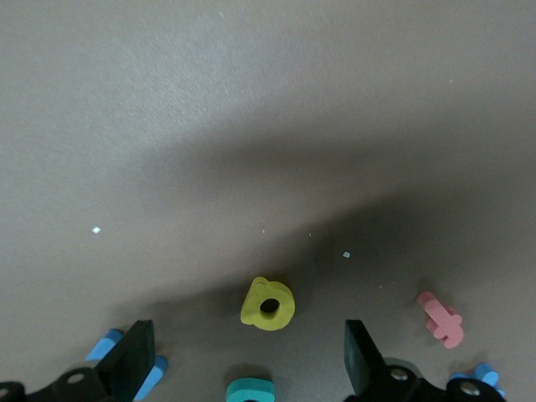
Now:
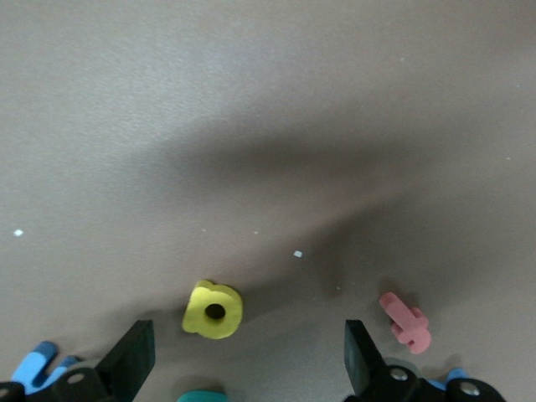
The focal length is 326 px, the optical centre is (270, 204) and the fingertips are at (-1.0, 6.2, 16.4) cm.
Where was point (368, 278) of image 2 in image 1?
[407, 278]
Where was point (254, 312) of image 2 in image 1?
[304, 307]
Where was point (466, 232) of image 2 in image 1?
[487, 230]
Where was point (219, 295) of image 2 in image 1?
[274, 290]
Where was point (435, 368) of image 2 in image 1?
[464, 362]
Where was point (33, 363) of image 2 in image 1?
[105, 348]
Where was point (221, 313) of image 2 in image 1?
[275, 307]
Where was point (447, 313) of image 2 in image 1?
[478, 312]
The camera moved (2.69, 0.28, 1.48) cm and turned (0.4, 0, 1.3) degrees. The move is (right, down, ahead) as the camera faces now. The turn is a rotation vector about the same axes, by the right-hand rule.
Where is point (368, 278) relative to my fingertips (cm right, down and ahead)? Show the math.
Match in image 1: (407, 278)
Lens distortion: small
Without the rotation = (407, 278) rotated by (-0.4, 0, -1.3) degrees = (409, 277)
Parallax in x = 409 - 368 = 41 px
Pixels from centre = 409 - 270 = 139 px
Depth = (focal length * move right - pixels from centre * move ahead) / parallax = (326 * 2.69 - 139 * 1.48) / 41 = (876.94 - 205.72) / 41 = 671.22 / 41 = 16.4 cm
Right of the camera = (x - centre x) * depth / focal length = (368 - 270) * 16.4 / 326 = 4.9 cm
Down from the camera = (y - centre y) * depth / focal length = (278 - 204) * 16.4 / 326 = 3.7 cm
From the fingertips = (right, down, depth) - fingertips = (4.9, 3.7, 16.4) - (-1.0, 6.2, 16.4) = (5.9, -2.5, 0.0) cm
Between the fingers? no
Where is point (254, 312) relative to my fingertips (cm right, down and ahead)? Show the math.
Match in image 1: (304, 307)
Lens distortion: small
Without the rotation = (304, 307) rotated by (-0.4, 0, -1.3) degrees = (306, 309)
Parallax in x = 306 - 254 = 52 px
Pixels from centre = 306 - 270 = 36 px
Depth = (focal length * move right - pixels from centre * move ahead) / parallax = (326 * 2.69 - 36 * 1.48) / 52 = (876.94 - 53.28) / 52 = 823.66 / 52 = 15.8 cm
Right of the camera = (x - centre x) * depth / focal length = (254 - 270) * 15.8 / 326 = -0.8 cm
Down from the camera = (y - centre y) * depth / focal length = (312 - 204) * 15.8 / 326 = 5.2 cm
From the fingertips = (right, down, depth) - fingertips = (-0.8, 5.2, 15.8) - (-1.0, 6.2, 16.4) = (0.2, -1.0, -0.6) cm
Between the fingers? yes
